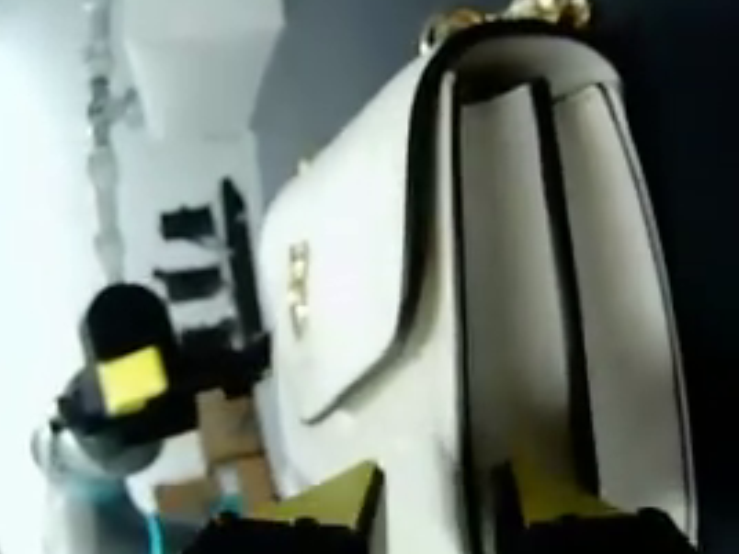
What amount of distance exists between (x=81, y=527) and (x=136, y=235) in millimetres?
1883

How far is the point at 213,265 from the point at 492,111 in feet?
6.67

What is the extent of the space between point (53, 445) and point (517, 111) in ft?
1.41

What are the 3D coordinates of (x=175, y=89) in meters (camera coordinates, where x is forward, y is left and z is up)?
(0.591, 0.216, 0.200)

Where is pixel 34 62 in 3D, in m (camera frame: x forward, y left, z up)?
(2.418, 1.688, 1.018)

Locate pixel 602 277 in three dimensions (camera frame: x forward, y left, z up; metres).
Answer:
(0.117, -0.049, 0.000)

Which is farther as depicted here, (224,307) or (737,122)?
(224,307)

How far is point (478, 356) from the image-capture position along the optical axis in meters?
0.11

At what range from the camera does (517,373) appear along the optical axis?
11.0 centimetres

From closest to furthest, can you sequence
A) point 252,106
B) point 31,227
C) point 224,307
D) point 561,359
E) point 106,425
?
point 561,359 → point 106,425 → point 252,106 → point 224,307 → point 31,227

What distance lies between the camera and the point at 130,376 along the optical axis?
28.0 centimetres

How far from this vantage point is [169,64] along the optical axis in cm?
51.8

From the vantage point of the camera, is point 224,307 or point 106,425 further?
point 224,307

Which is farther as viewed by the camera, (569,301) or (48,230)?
(48,230)

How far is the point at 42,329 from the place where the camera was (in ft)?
7.79

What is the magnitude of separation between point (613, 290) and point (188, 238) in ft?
6.90

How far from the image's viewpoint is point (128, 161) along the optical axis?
2112 mm

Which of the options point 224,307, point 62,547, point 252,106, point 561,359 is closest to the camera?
point 561,359

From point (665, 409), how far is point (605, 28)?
0.09 metres

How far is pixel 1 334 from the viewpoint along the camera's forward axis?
233.7 centimetres

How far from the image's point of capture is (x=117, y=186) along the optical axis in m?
2.10

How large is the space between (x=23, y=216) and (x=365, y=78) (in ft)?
8.62

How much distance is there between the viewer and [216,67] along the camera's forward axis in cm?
55.7
